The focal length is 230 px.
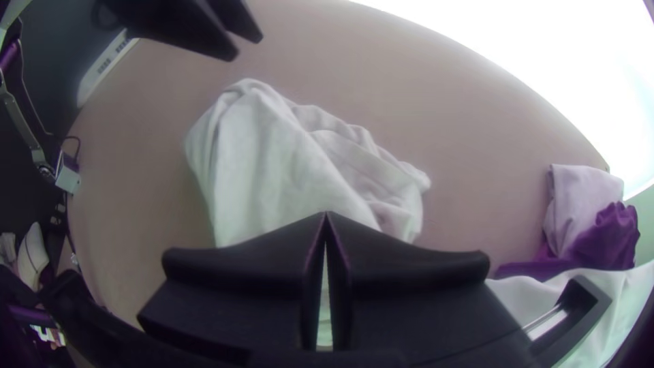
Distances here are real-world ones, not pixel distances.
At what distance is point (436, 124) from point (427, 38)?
17.2cm

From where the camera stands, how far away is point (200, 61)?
359mm

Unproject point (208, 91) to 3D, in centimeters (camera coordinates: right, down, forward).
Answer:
(-18.6, -10.1, 32.2)

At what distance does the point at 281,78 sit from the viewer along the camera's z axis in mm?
312

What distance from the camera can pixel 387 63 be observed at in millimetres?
307

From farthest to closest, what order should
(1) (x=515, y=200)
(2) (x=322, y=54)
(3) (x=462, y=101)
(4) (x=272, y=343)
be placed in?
(2) (x=322, y=54) → (3) (x=462, y=101) → (1) (x=515, y=200) → (4) (x=272, y=343)

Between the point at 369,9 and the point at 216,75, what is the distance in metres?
0.297

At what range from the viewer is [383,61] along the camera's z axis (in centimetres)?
30.8

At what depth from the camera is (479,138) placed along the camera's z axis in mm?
246

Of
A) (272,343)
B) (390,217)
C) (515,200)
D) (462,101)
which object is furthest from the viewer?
(462,101)

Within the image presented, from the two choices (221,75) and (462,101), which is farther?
(221,75)

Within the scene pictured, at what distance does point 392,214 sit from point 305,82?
21.5cm

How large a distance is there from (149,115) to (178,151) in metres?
0.132

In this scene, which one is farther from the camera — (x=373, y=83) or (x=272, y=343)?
(x=373, y=83)

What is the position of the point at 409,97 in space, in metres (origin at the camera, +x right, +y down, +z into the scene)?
(0.104, -0.075, 0.279)

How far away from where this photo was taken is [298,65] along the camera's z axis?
0.320 metres

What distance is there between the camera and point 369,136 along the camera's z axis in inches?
8.54

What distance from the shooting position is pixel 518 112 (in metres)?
0.255

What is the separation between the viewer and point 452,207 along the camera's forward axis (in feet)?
0.715

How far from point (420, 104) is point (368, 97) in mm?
67

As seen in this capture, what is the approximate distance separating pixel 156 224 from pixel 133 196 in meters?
0.077

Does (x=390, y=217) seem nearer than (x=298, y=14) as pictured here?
Yes

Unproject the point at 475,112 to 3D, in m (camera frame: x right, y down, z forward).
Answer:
(0.194, -0.057, 0.261)
